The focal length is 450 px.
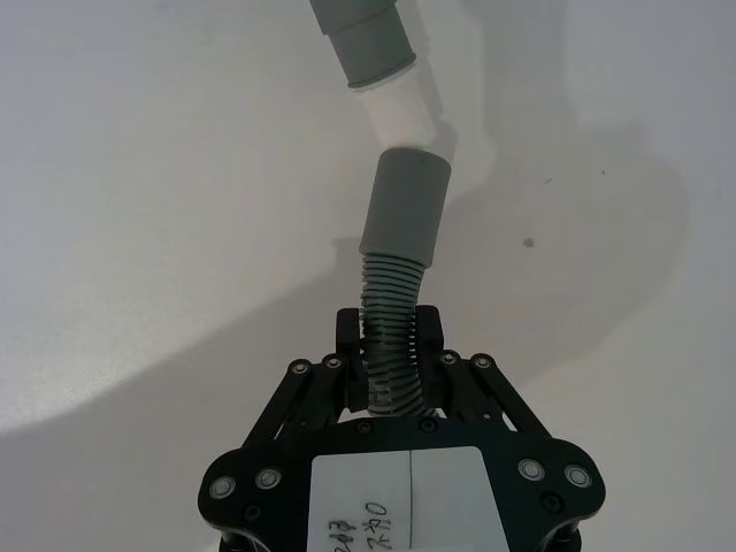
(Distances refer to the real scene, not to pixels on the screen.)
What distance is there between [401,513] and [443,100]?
0.163 meters

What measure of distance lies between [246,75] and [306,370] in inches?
4.77

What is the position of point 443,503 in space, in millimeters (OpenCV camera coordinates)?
(15, 48, 94)

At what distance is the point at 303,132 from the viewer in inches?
7.40

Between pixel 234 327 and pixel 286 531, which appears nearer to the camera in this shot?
pixel 286 531

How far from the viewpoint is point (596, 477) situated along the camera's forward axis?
102mm

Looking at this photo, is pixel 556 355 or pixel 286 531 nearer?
pixel 286 531

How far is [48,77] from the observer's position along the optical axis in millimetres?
175

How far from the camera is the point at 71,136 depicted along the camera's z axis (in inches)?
7.02

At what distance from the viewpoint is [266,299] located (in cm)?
19.2

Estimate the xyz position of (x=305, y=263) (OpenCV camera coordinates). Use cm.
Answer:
(-2.8, -0.5, 19.3)

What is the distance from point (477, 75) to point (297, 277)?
11.8 centimetres

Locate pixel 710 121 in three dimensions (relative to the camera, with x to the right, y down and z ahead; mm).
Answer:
(160, -73, 210)

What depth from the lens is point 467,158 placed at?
0.198m

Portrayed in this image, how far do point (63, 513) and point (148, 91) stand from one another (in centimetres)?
18.2

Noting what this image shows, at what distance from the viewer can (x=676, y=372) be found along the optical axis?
8.49 inches

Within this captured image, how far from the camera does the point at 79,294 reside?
18.4 cm

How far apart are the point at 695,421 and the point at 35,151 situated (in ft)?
1.041

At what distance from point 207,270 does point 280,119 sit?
7.0 cm

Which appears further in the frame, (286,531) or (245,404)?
(245,404)

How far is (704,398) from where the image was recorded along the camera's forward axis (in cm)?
21.7
